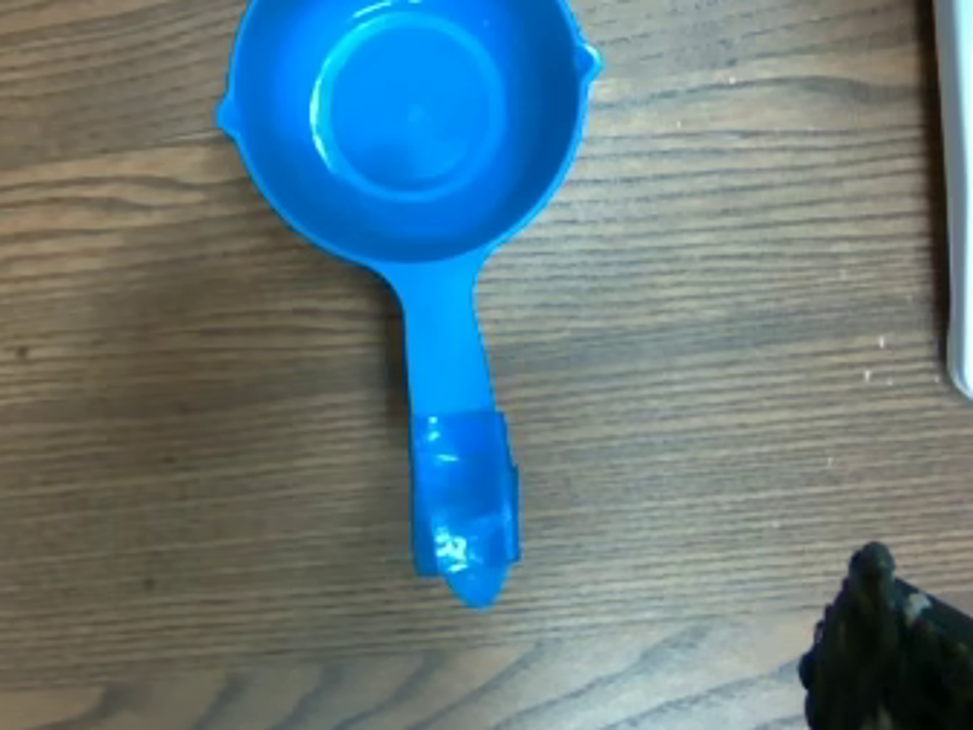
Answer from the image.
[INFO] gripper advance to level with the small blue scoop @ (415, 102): 19.4 centimeters
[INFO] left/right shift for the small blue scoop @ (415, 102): right: 0.8 centimeters
